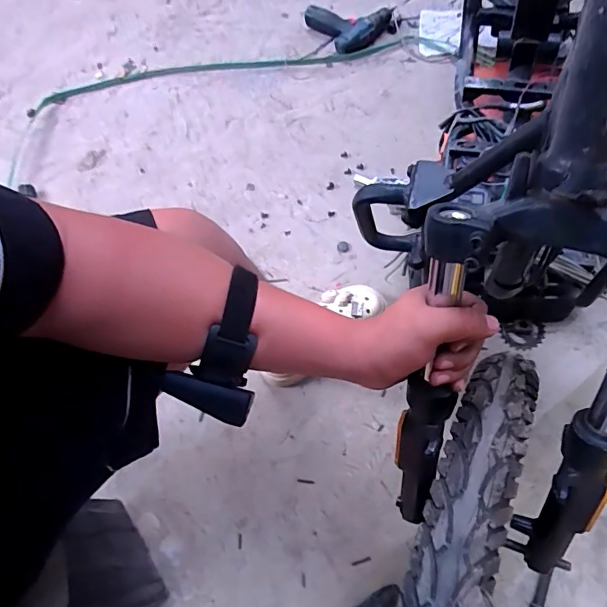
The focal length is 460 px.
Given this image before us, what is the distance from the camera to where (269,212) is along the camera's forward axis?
3.690ft

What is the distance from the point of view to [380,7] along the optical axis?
50.73 inches

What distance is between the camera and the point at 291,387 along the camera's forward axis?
92.9 cm

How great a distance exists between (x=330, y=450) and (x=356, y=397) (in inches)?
4.40

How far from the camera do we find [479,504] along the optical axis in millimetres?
307

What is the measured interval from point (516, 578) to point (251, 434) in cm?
52.7

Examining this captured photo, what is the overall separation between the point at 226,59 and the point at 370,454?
1168 mm

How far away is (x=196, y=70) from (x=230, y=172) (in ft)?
1.049

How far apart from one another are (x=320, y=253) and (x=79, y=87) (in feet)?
2.846

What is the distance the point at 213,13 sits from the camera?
145.5 centimetres

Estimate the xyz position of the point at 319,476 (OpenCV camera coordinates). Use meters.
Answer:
(0.034, 0.319, 0.831)

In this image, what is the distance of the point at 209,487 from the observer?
87.4 cm

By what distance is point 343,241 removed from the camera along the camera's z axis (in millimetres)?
1051

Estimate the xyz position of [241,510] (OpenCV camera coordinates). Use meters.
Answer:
(-0.108, 0.379, 0.841)

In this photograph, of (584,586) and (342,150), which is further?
(342,150)

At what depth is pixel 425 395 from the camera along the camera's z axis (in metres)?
0.382

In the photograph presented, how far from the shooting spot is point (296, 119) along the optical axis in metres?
1.245

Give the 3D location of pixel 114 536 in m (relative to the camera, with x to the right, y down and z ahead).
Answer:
(-0.295, 0.375, 0.771)

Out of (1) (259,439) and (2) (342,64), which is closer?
(1) (259,439)

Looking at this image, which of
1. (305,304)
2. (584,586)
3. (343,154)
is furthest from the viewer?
(343,154)

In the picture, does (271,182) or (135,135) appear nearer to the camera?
(271,182)

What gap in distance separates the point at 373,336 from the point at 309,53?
1.194 meters

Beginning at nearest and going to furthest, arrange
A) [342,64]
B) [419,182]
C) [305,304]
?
[305,304] < [419,182] < [342,64]
